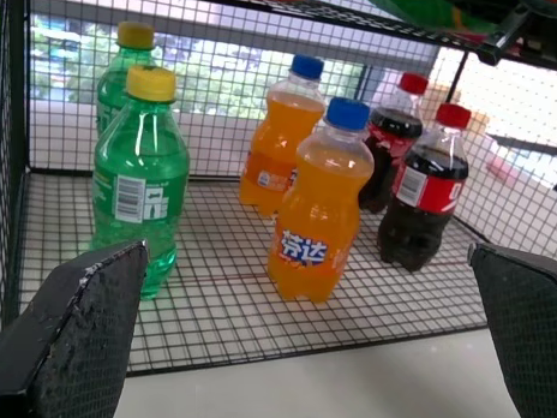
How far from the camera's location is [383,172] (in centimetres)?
50.3

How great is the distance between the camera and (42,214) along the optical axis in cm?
39.0

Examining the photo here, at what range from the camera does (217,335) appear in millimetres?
321

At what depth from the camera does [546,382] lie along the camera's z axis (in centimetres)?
7.6

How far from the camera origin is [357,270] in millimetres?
434

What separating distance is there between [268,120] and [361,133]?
131 mm

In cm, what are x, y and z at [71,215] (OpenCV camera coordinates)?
(-17.8, 0.6, 39.9)

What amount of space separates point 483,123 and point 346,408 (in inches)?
22.11

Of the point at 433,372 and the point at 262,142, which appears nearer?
the point at 433,372

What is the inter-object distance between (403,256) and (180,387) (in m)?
0.248

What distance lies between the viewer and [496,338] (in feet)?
0.305

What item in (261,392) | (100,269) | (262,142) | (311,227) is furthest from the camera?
(262,142)

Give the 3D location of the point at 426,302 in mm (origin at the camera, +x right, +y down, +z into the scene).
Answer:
(130, 82, 417)

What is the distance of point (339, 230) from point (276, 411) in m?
0.132

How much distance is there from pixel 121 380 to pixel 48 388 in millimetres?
26

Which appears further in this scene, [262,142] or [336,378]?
[262,142]

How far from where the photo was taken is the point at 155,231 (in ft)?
0.996

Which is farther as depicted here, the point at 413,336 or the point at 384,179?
the point at 384,179

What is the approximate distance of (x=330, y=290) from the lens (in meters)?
0.373

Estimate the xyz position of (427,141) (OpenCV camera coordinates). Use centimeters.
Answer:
(13.0, -5.9, 41.8)

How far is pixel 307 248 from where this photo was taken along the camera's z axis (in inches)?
13.59

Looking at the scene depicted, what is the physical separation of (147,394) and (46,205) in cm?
21.6

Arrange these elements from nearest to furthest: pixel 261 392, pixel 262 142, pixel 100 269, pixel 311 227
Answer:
pixel 100 269, pixel 261 392, pixel 311 227, pixel 262 142
